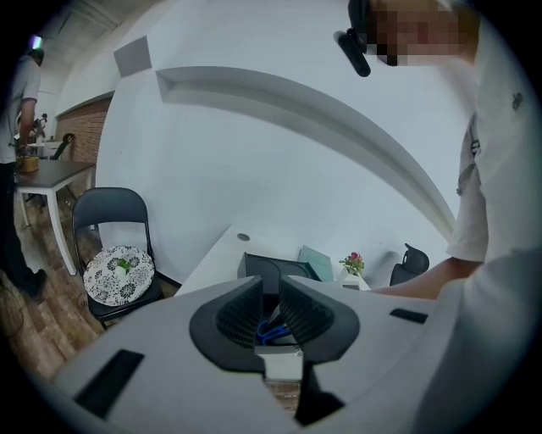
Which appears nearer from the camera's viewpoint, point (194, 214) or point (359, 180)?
point (359, 180)

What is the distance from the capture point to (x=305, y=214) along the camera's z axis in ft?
2.199

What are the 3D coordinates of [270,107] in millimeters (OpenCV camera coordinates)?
(0, -531, 516)

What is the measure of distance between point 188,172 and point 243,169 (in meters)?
0.314

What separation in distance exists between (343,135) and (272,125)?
36.8cm

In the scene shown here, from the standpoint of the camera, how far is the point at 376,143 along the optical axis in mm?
524

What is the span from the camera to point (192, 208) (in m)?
0.669

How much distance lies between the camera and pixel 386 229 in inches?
27.22

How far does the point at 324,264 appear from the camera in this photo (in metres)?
0.566

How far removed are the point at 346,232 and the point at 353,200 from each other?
0.643ft

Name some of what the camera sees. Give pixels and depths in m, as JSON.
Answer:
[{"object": "box", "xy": [258, 265], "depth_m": 0.355}]

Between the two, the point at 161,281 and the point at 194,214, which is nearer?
the point at 194,214

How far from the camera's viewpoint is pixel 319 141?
0.561m

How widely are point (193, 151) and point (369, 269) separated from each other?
140.4cm

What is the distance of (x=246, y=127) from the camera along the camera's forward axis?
549 mm

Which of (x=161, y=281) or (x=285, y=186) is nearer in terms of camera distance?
(x=285, y=186)

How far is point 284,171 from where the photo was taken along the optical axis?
609 millimetres

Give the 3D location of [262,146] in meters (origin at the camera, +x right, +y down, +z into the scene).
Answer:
(-0.037, -0.336, 0.575)
